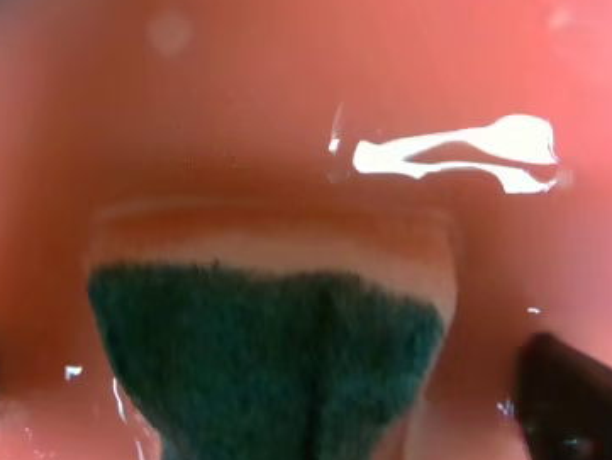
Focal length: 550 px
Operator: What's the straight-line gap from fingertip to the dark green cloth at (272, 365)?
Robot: Approximately 2.2 centimeters.
